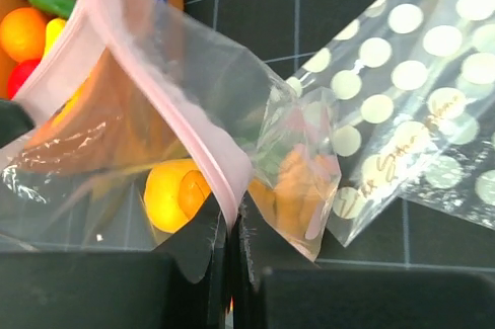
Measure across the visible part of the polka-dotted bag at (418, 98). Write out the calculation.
True size ≈ 15.6 cm
Opposite edges: (352, 23), (457, 142)
Size in the image = sqrt((457 - 352)^2 + (142 - 23)^2) = 159 px
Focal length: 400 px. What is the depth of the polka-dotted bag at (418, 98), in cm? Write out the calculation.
Depth = focal length * true size / size in the image = 400 * 15.6 / 159 = 39.2 cm
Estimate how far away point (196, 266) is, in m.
0.075
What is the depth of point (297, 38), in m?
0.440
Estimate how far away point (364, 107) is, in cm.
37.7
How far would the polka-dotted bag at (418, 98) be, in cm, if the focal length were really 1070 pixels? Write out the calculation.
Depth = focal length * true size / size in the image = 1070 * 15.6 / 159 = 105.0 cm
